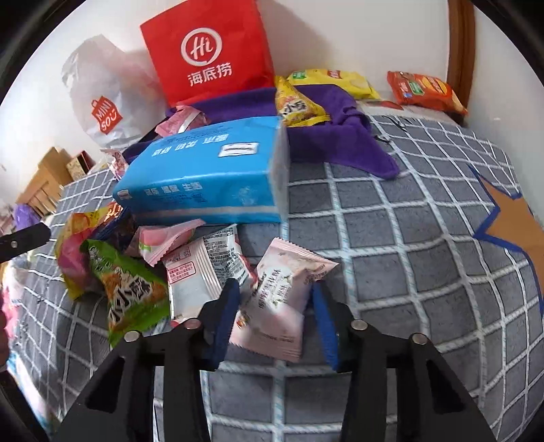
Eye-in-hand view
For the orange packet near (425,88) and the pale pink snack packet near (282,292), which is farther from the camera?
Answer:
the orange packet
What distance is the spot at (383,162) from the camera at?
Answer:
17.4cm
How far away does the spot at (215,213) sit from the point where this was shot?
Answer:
15.8cm
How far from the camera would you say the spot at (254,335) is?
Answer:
10.4cm
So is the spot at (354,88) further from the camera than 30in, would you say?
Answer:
no
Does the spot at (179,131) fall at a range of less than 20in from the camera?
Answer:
yes
